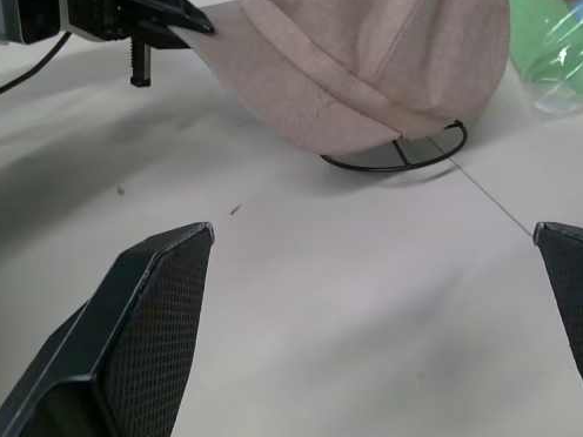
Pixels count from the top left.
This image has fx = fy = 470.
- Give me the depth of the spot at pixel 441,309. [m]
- Somewhere near 0.287 metres.
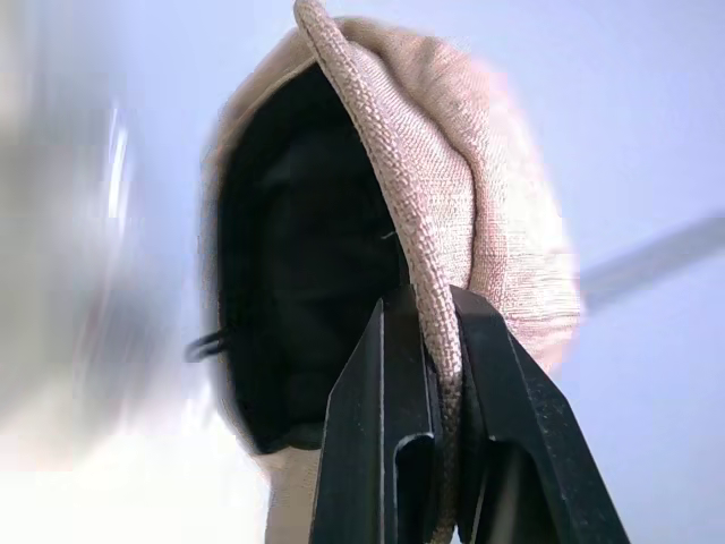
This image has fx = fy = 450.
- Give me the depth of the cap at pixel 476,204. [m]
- Somewhere near 0.114 metres.
